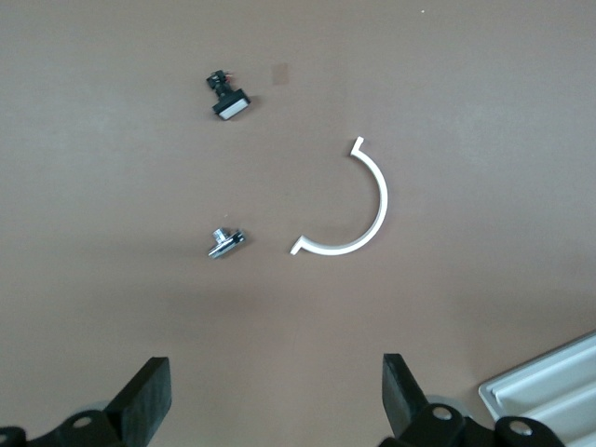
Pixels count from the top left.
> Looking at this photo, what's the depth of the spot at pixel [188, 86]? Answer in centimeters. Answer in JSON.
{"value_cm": 53.3}
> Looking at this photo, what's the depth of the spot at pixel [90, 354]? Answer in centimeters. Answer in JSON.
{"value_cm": 60.5}
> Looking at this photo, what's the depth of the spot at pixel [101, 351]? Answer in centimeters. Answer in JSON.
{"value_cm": 60.3}
